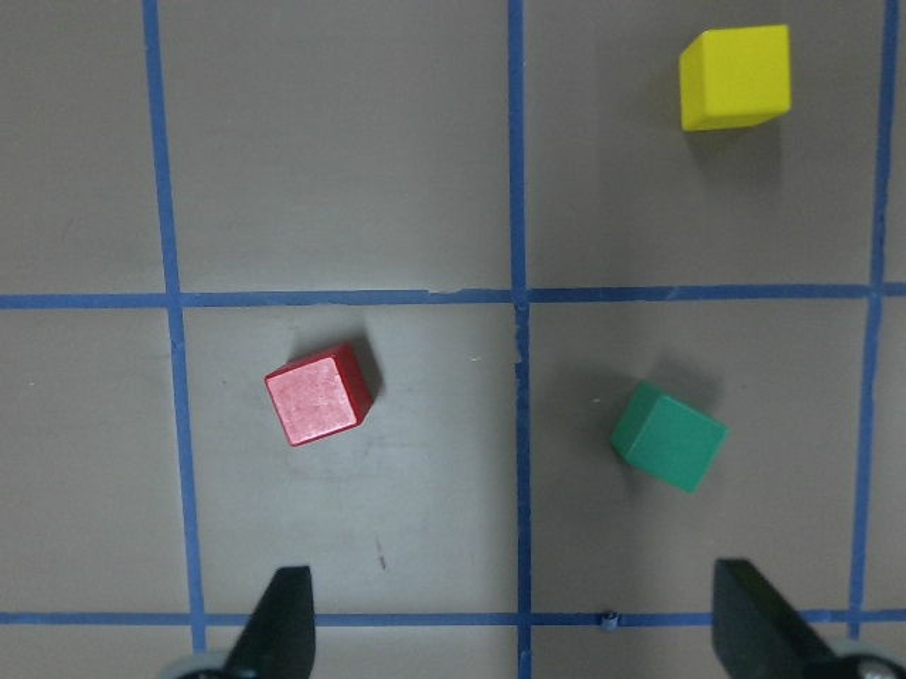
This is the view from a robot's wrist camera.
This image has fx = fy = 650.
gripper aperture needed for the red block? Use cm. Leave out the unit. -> 6.1
